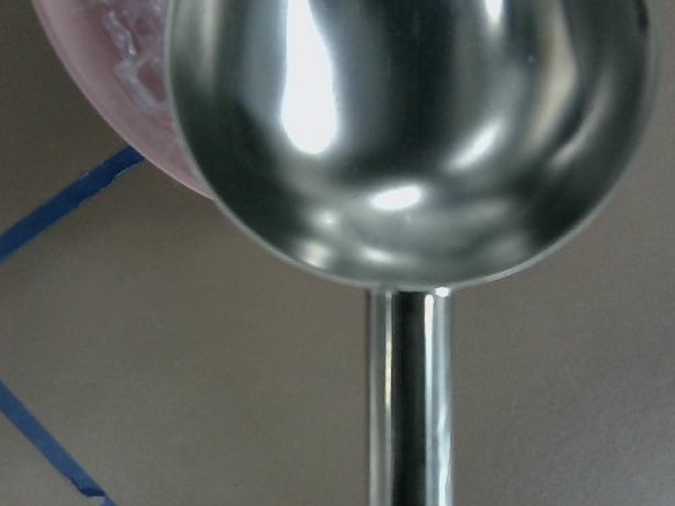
The front-to-back separation from point (264, 33) back to point (96, 326) is 15.7 centimetres.
Of point (37, 87) and point (652, 478), the one farther from the camera is point (652, 478).
In this image, the depth of point (549, 390) is roughly 34.1 centimetres.
From the lens, point (522, 4) is about 14.8 centimetres away.
The estimated depth of point (215, 141) from the camera is 14.5 centimetres.
